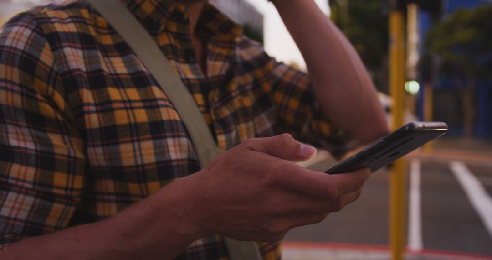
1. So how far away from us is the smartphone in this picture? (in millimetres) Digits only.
557
